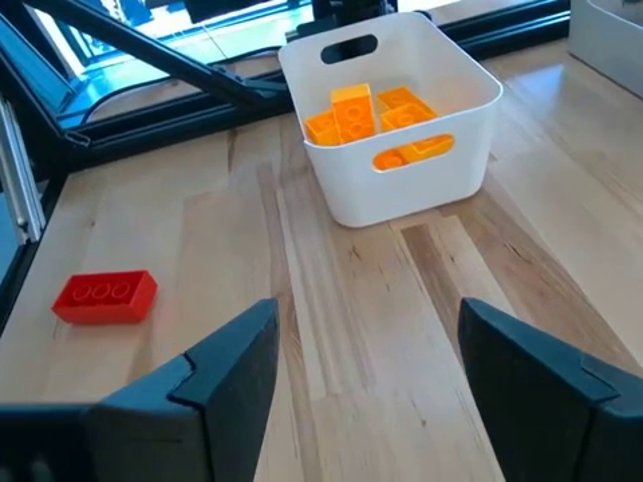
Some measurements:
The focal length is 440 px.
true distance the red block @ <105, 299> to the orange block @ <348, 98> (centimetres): 24
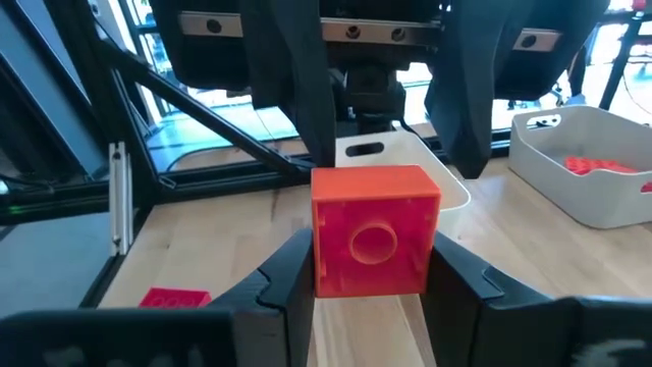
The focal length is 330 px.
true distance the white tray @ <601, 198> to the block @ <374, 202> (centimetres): 41
